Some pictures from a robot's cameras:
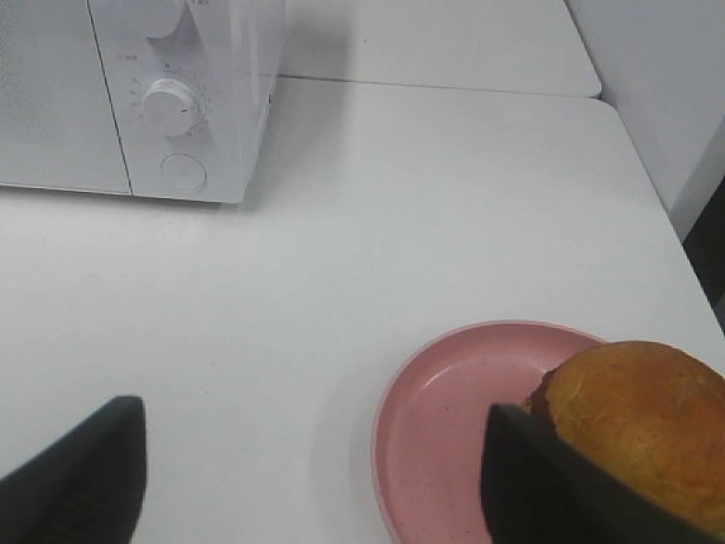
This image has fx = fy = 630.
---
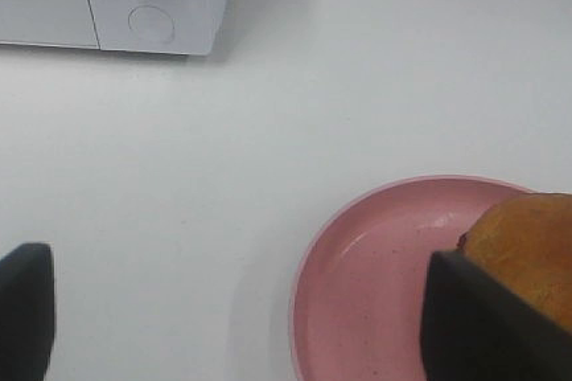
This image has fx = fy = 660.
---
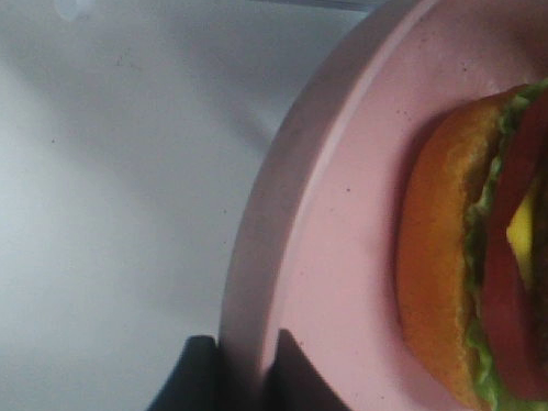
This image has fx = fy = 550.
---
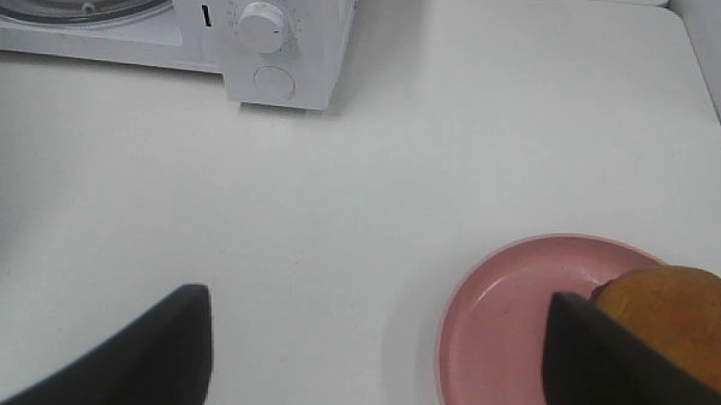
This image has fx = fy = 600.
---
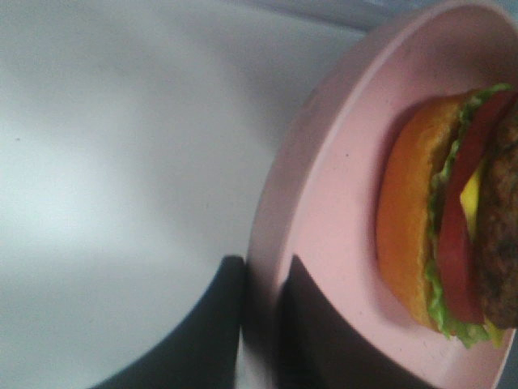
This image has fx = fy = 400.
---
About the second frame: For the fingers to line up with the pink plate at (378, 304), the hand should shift 82 mm to the right.
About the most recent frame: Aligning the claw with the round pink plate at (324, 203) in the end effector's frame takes 23 mm to the right and 14 mm up.
